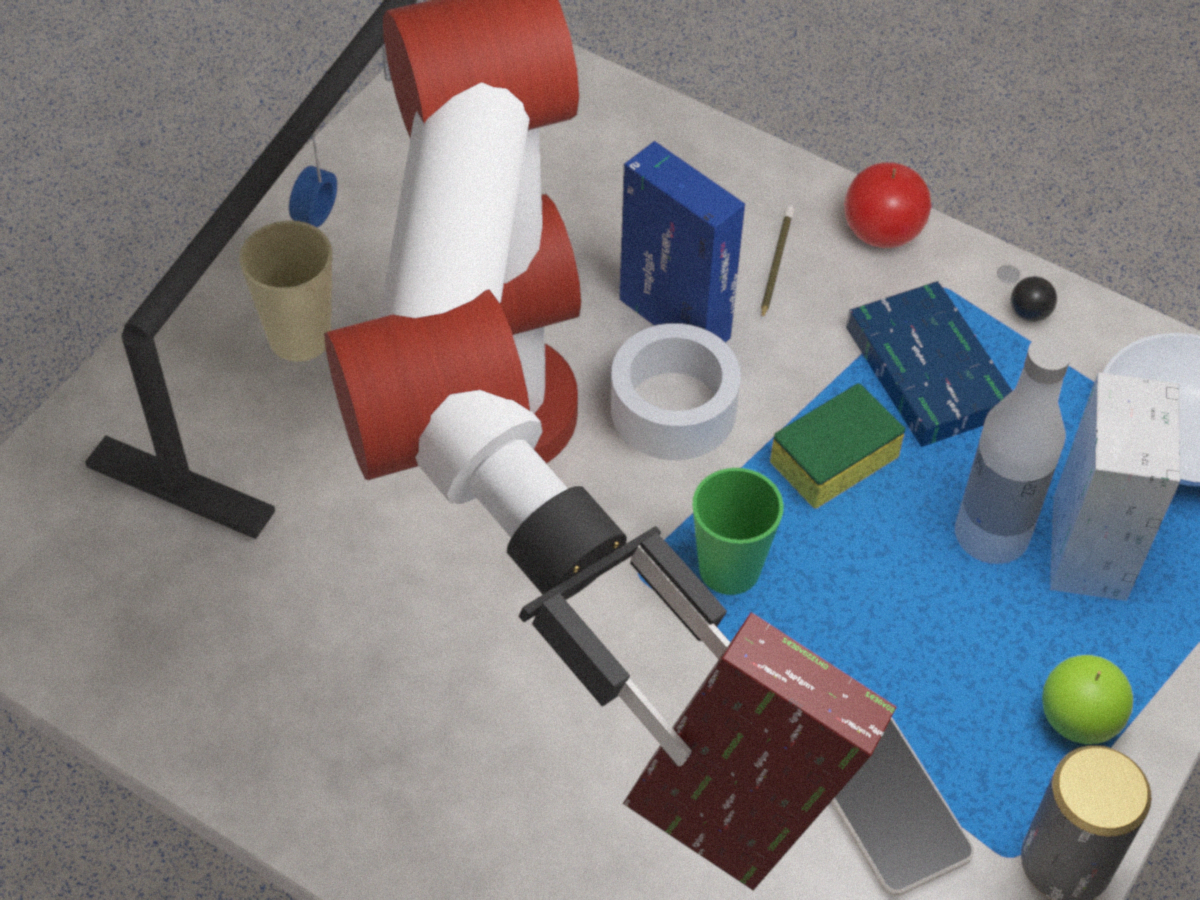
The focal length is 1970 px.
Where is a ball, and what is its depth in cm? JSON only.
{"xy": [1033, 299], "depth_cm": 167.5}
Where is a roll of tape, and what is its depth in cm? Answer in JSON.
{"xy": [313, 196], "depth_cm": 162.0}
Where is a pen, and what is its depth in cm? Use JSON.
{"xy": [776, 260], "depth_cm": 173.3}
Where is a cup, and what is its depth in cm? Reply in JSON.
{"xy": [735, 517], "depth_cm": 153.9}
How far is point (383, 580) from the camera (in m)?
1.544
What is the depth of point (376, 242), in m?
1.749
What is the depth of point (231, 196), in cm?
149.4
